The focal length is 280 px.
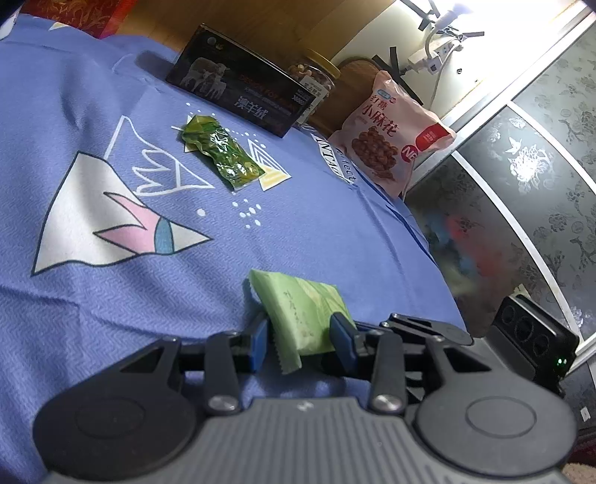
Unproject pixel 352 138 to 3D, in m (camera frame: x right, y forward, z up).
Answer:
(0.106, 0.582, 0.263)

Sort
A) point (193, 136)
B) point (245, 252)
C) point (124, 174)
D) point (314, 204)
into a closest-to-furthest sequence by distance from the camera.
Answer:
point (124, 174) < point (245, 252) < point (193, 136) < point (314, 204)

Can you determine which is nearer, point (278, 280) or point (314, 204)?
point (278, 280)

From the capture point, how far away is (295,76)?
421 mm

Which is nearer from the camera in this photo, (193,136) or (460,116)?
(193,136)

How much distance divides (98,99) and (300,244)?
0.697 ft

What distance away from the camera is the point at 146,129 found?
174mm

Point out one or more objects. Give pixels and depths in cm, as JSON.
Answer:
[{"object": "dark green snack pouch", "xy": [220, 152], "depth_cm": 22.0}, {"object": "nut jar", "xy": [317, 75], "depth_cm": 42.5}, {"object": "black box", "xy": [242, 89], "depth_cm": 30.5}, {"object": "pink snack bag", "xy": [391, 134], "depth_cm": 53.8}, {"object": "light green leaf-print snack packet", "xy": [304, 317], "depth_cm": 14.7}]

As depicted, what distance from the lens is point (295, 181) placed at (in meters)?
0.31

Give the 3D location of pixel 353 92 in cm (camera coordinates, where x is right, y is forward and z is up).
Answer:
(10.9, 54.3, 36.9)

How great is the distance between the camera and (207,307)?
0.14 m

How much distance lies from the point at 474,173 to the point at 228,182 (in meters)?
0.72

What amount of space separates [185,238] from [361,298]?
6.53 inches

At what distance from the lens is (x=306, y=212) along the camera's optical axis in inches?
10.92

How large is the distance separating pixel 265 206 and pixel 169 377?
0.594 ft

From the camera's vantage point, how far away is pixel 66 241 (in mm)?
92

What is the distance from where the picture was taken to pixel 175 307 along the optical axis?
0.397ft

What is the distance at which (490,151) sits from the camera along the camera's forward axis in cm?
62.5
